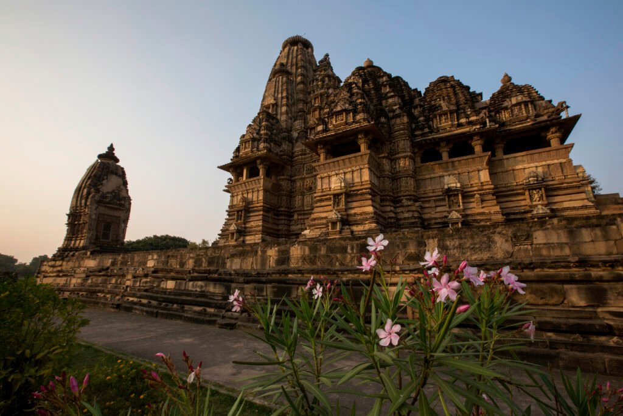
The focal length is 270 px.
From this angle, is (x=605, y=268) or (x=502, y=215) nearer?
(x=605, y=268)

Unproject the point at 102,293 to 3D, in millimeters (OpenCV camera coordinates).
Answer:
(-9605, 3915, 12359)

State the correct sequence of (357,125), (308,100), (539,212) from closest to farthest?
(539,212), (357,125), (308,100)

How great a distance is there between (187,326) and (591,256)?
8405mm

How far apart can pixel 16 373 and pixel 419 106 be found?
20809mm

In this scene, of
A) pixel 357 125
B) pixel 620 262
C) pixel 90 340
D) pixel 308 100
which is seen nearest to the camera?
pixel 620 262

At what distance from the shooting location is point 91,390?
2.71 meters

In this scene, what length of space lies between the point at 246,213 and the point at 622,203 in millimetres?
18828

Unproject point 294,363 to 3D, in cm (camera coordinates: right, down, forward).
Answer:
(-10, 87, 151)

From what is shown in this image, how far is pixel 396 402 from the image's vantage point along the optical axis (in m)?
1.04

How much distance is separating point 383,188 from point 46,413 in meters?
15.2

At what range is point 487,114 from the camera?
15164mm

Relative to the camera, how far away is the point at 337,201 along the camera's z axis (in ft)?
46.9

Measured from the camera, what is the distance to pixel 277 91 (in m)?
24.9

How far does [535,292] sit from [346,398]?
416 centimetres

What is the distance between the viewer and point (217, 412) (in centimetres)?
253

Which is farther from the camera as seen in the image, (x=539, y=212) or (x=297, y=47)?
(x=297, y=47)

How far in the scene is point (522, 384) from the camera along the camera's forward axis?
1.19 metres

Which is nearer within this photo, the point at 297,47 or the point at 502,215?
the point at 502,215

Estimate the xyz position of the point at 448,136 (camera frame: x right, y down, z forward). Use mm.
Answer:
(7704, -4031, 15102)

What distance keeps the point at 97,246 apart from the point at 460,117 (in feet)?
83.7

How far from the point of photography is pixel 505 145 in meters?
15.9

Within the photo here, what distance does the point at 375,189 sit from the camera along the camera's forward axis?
14305 millimetres
